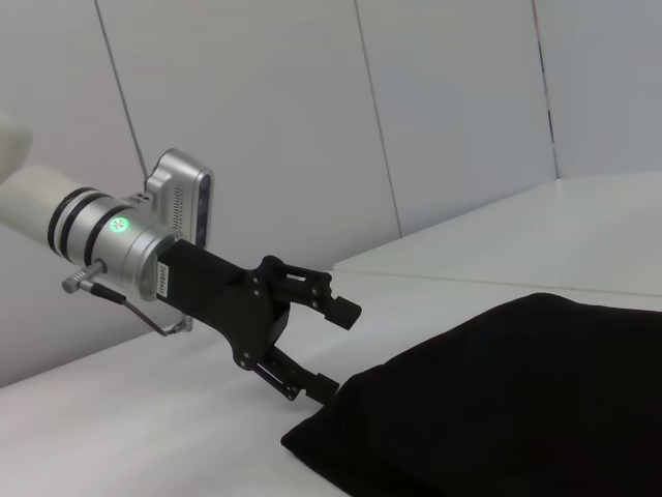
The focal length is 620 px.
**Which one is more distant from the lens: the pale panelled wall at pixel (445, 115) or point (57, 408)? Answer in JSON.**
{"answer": "pale panelled wall at pixel (445, 115)"}

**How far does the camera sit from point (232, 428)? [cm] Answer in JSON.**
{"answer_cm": 45.8}

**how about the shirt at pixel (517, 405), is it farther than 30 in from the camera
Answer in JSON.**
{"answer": false}

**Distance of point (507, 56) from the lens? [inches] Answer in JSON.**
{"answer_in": 45.3}

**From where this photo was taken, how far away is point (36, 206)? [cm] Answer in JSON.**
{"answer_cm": 44.1}

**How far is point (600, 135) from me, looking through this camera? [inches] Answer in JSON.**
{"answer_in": 44.8}

